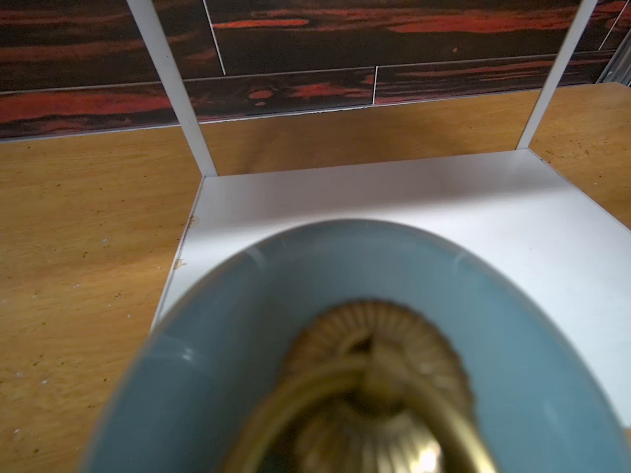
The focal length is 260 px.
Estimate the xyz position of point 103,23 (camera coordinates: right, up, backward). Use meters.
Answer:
(-0.229, 0.219, -0.326)

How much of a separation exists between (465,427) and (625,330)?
0.369 feet

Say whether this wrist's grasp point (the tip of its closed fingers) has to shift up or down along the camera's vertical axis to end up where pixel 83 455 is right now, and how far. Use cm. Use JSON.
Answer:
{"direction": "down", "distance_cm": 4.3}

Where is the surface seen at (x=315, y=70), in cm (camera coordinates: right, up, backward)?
(0.4, 22.6, -39.1)

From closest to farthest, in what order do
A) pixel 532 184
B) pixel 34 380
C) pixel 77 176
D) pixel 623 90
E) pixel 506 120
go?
pixel 34 380 → pixel 532 184 → pixel 77 176 → pixel 506 120 → pixel 623 90

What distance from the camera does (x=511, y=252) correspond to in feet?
0.480

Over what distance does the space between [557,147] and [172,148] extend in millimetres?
458

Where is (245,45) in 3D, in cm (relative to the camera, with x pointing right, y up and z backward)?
(-8.7, 23.1, -35.9)

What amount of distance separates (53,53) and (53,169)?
133mm

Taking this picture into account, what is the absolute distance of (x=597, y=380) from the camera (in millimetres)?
99

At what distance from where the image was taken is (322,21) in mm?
353

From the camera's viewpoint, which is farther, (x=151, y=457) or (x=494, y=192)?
(x=494, y=192)

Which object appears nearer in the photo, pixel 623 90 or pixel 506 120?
pixel 506 120

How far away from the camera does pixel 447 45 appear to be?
393 mm

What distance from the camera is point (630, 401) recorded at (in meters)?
0.092

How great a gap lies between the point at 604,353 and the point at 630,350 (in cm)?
1.3

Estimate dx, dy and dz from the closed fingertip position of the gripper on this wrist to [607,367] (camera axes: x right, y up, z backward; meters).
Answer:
(0.117, -0.003, -0.007)

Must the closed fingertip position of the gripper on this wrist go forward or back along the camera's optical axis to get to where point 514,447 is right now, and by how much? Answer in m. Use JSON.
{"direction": "back", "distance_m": 0.036}

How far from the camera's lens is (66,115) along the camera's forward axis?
38.6cm

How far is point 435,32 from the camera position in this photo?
0.377 metres

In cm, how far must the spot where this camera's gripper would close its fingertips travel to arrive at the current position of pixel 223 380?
5.5

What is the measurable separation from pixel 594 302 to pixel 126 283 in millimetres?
288

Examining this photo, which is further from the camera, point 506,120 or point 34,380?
point 506,120

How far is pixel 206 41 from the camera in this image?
35.1 centimetres

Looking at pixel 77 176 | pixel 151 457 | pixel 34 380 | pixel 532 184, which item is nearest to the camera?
pixel 151 457

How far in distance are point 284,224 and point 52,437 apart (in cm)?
14.7

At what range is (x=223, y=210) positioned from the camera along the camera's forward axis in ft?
0.621
